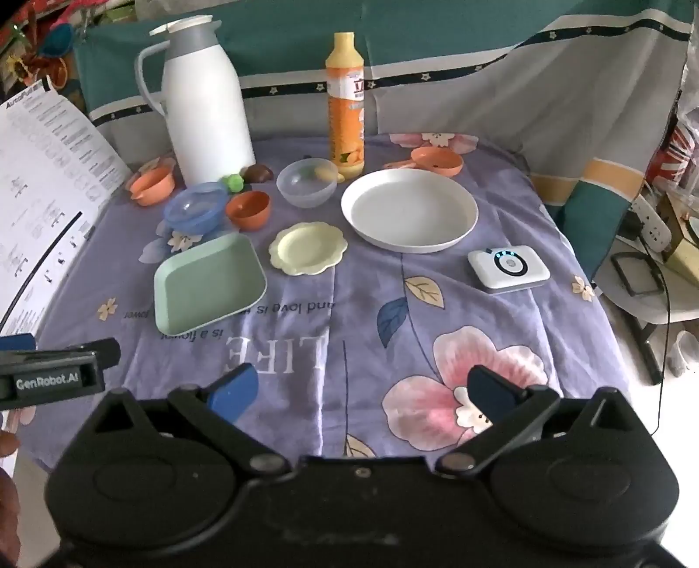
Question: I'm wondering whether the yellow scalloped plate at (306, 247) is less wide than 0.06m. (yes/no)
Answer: no

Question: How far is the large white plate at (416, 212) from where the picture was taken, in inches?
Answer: around 17.6in

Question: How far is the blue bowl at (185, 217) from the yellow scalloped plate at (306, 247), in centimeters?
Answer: around 20.8cm

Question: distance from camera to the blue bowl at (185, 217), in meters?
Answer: around 0.436m

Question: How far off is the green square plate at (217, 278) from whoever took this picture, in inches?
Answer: around 14.9in

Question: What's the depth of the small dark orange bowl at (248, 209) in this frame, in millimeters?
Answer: around 449mm

